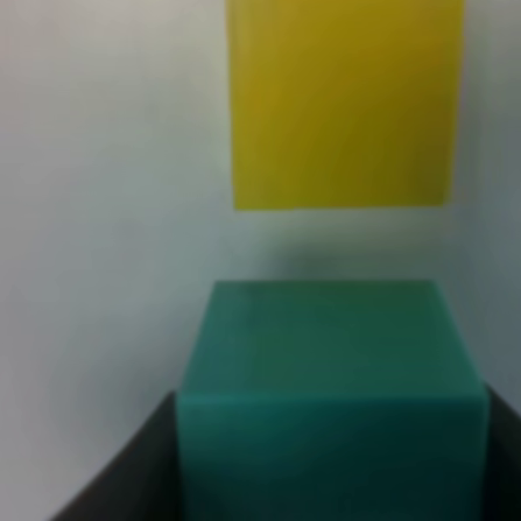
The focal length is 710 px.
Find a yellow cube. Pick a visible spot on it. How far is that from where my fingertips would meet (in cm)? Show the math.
Where the fingertips would meet: at (310, 419), depth ≈ 12.0 cm
Yellow cube: at (345, 91), depth ≈ 12.2 cm
Ahead = object depth − fingertip depth = 12.2 − 12.0 = 0.2 cm
Right of the fingertips ≈ 0.6 cm
Down from the fingertips ≈ -5.6 cm
Straight-line distance = √(ahead² + right² + down²) = √(0.2² + 0.6² + (-5.6)²) = 5.6 cm
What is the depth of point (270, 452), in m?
0.109
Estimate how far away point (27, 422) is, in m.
0.181
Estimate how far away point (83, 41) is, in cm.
15.3
